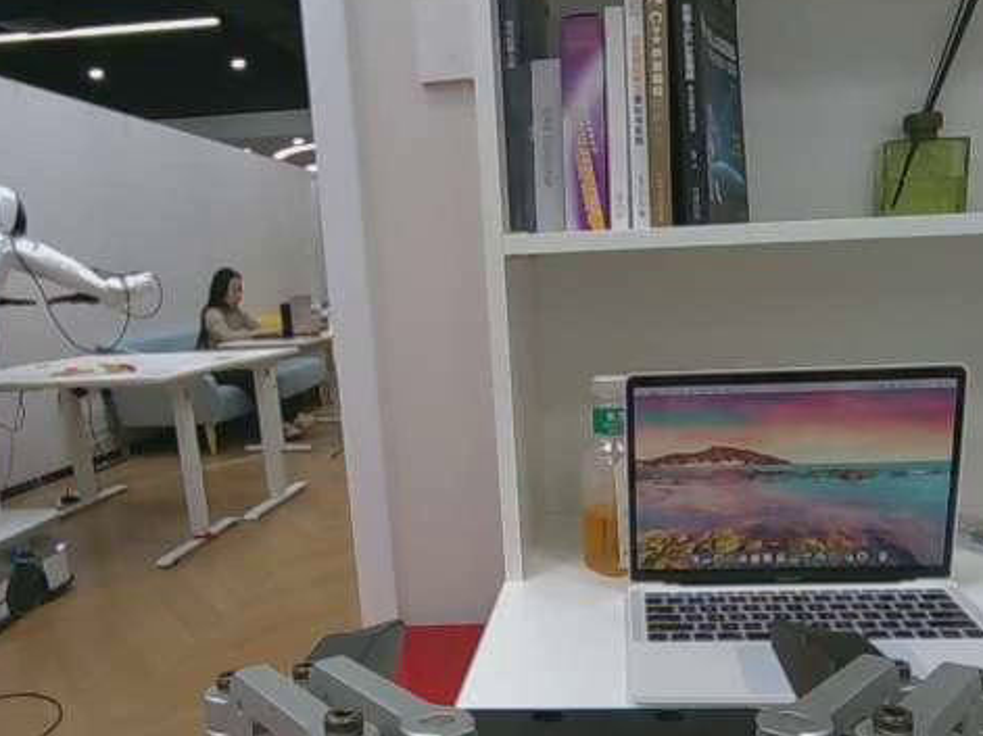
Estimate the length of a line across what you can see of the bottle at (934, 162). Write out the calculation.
True span ≈ 1.3 cm
Edge pixels: (879, 162), (969, 162)
Apparent span = 969 − 879 = 90 px
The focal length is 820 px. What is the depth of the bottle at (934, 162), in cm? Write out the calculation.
Depth = focal length × true span / apparent span = 820 × 1.3 / 90 = 11.8 cm
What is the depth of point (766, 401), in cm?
10.8
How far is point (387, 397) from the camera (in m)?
0.157
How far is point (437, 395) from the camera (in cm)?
15.5
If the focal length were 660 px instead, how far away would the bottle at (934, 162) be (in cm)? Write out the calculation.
Depth = focal length × true span / apparent span = 660 × 1.3 / 90 = 9.5 cm
